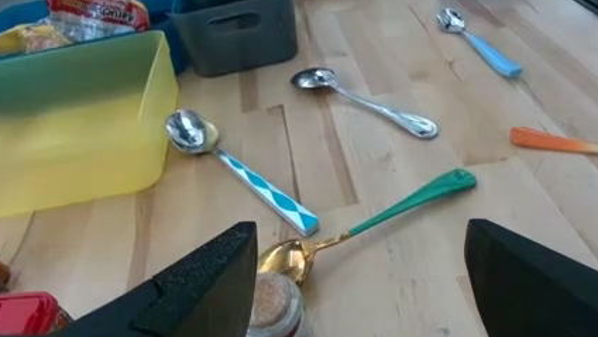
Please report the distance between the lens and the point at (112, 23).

Roughly 50.9 cm.

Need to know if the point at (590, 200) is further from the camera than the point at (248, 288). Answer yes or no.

Yes.

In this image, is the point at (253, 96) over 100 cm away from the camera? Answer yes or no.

No.

